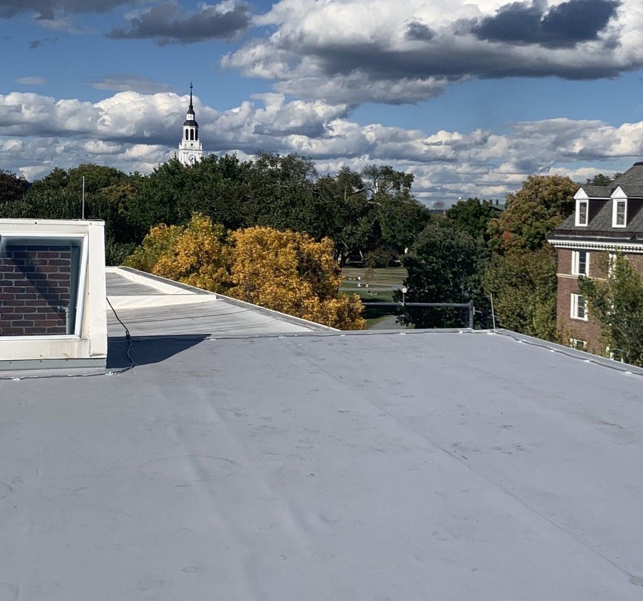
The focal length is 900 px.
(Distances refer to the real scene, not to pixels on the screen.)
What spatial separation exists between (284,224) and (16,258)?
48186 mm

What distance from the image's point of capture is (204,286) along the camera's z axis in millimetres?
32765

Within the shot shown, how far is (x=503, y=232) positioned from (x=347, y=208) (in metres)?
14.7

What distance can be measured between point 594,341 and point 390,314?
28.4m

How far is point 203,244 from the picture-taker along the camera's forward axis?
3411 cm

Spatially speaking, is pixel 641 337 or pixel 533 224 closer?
pixel 641 337

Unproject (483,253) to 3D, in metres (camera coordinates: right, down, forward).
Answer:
(12.25, -3.58, 67.47)

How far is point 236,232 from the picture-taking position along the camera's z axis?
113 ft

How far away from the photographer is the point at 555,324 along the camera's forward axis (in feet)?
158

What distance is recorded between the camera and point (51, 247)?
9746 millimetres

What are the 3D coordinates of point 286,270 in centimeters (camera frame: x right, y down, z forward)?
(-126, -109, 3252)

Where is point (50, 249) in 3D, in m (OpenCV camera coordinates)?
(-2.92, -0.56, 9.73)

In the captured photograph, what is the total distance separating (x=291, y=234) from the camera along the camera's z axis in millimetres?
34863

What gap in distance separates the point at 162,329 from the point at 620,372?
713cm

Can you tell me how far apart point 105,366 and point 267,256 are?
2371cm

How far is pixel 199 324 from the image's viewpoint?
1454cm

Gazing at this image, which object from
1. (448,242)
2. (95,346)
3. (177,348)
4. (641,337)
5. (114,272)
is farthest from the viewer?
(448,242)

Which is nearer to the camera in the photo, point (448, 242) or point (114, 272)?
point (114, 272)

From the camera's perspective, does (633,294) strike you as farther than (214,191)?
No

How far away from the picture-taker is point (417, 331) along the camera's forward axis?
12566mm

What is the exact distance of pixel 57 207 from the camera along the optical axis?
67.8 meters

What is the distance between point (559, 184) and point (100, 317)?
226ft

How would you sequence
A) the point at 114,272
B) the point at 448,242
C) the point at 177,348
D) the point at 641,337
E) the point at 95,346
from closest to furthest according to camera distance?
the point at 95,346 < the point at 177,348 < the point at 114,272 < the point at 641,337 < the point at 448,242
